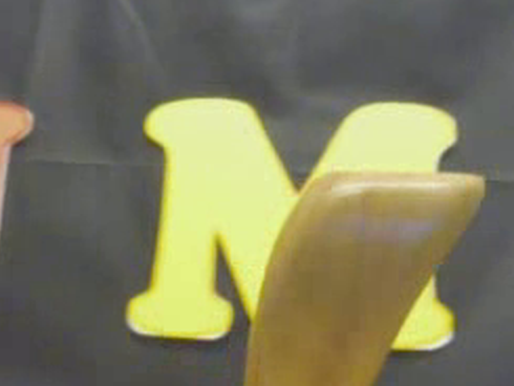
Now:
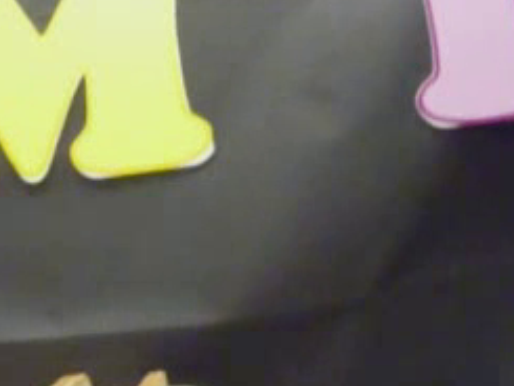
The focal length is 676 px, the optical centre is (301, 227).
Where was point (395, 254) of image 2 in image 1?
out of view
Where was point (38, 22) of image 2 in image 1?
[295, 178]
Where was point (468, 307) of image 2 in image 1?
out of view
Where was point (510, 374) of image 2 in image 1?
out of view
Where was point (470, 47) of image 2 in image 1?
out of view
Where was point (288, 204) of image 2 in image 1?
out of view
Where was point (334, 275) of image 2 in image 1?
out of view
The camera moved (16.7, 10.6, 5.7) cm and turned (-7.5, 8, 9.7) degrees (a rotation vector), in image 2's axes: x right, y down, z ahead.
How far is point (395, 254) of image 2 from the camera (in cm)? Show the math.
Match in image 1: out of view, so can't triangulate
Estimated depth ≈ 70.1 cm
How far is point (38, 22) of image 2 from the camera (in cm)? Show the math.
Match in image 1: (295, 178)
Lens distortion: too large to triangulate
Estimated depth ≈ 69.6 cm
